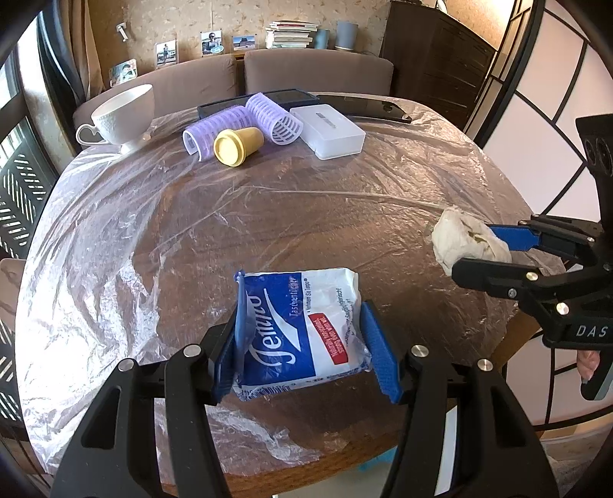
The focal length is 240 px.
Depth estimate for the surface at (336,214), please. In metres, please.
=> 0.18
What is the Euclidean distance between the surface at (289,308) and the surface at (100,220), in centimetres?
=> 20
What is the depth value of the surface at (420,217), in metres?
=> 0.19
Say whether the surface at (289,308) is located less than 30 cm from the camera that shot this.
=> Yes.
